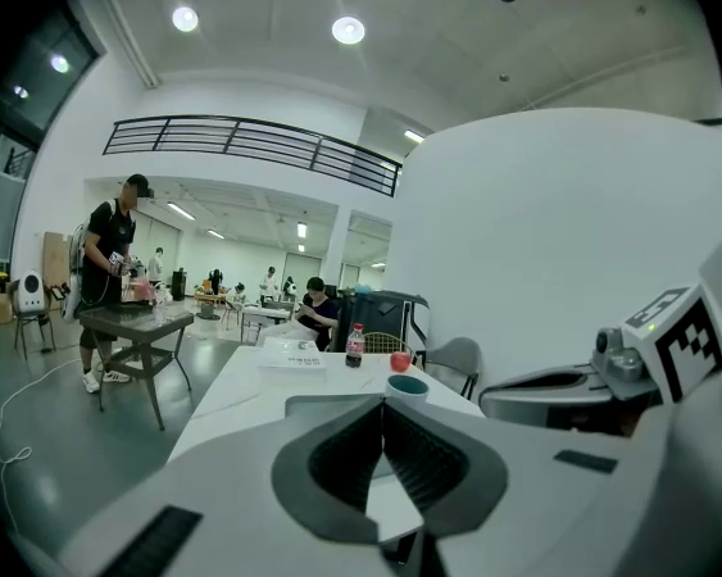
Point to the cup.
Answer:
(407, 387)

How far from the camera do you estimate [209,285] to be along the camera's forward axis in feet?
16.340

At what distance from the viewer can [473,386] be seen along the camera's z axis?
107.7cm

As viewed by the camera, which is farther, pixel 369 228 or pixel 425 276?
pixel 369 228

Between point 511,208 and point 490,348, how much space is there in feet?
3.664

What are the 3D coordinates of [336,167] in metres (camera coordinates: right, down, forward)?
(-0.444, -2.091, 3.096)

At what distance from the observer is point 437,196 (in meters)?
2.168

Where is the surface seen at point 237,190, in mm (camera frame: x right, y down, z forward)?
(-2061, -1651, 2842)

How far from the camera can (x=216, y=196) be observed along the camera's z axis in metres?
3.176

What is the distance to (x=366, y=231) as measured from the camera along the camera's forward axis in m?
4.092

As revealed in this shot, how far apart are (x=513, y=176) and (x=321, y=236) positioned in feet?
14.304

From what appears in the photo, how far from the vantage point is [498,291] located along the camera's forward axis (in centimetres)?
125.0

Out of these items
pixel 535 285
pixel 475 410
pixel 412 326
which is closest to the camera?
pixel 475 410

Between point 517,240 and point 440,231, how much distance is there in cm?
94.7

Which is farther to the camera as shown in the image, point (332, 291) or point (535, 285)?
point (332, 291)

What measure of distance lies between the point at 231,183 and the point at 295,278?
313.0 centimetres

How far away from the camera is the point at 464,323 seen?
1.487m

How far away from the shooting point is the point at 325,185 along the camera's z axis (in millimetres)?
2935
